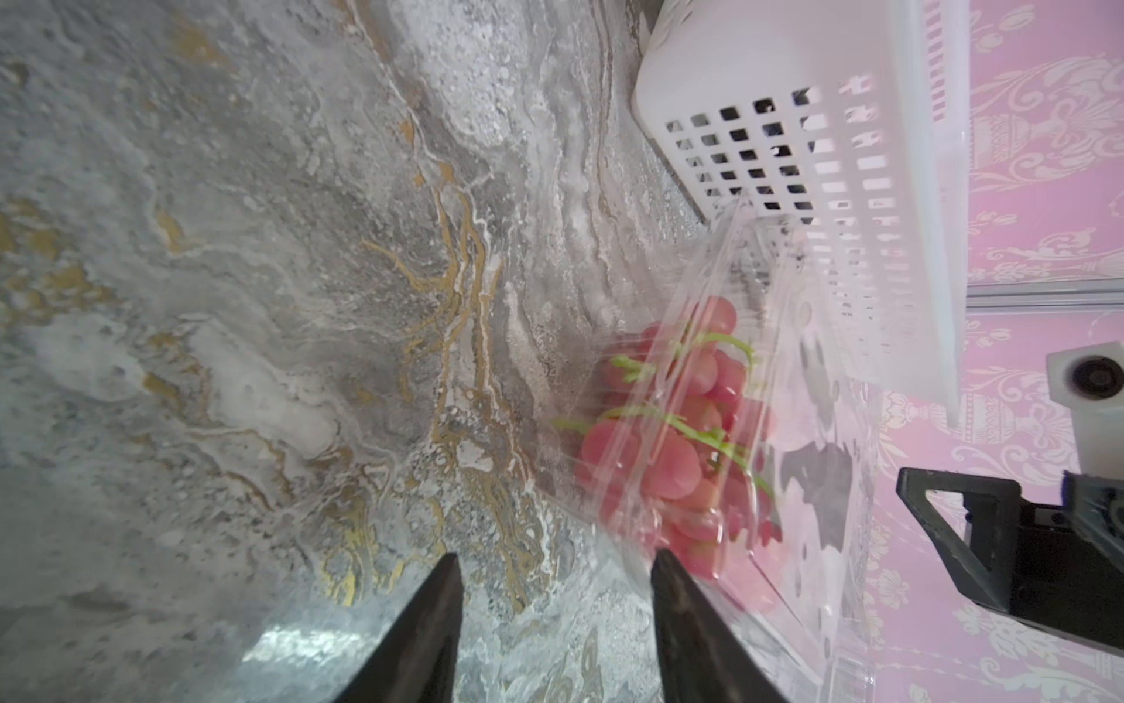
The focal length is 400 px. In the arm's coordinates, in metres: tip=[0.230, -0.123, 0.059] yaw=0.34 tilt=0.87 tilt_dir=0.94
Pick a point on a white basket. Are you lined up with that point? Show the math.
White basket: pixel (802, 103)
Going straight down, the gripper lands at: (454, 506)
Gap right in the picture ≈ 0.088 m
Gap up in the picture ≈ 0.126 m
Picture right, in the arm's axes = (cos(yaw), sin(yaw)) = (cos(0.34), sin(0.34)) = (0.943, 0.333)
Picture up, in the arm's axes = (-sin(yaw), cos(yaw)) = (-0.333, 0.943)
Move = gap right × picture right + gap up × picture up = 0.088 × (0.943, 0.333) + 0.126 × (-0.333, 0.943) = (0.041, 0.148) m
Goal = tip + move = (0.230, -0.123) + (0.041, 0.148) = (0.271, 0.025) m
Distance to move = √(0.041² + 0.148²) = 0.154 m
Lined up (within 0.02 m)? 0.154 ≥ 0.02, so no
